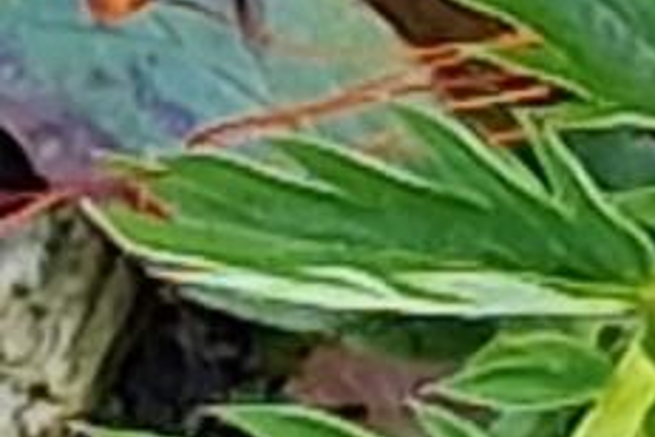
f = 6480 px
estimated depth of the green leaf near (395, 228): 195 mm
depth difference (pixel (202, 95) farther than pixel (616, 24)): 45 mm
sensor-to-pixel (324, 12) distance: 244 mm
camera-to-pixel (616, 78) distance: 199 mm
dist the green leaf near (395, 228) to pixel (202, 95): 52 mm
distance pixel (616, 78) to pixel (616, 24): 2 mm
